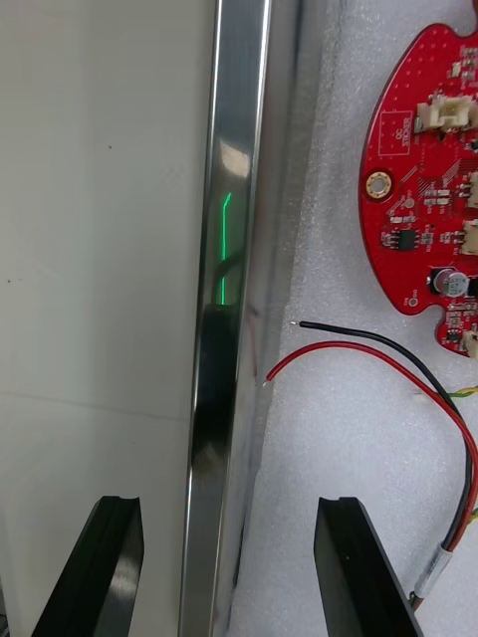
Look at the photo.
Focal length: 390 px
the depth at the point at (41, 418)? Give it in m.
~0.15 metres
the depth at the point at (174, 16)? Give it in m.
~0.10 metres
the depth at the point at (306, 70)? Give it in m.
~0.10 metres
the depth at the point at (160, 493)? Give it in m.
~0.15 metres
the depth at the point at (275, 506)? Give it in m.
~0.14 metres
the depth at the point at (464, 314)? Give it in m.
~0.10 metres
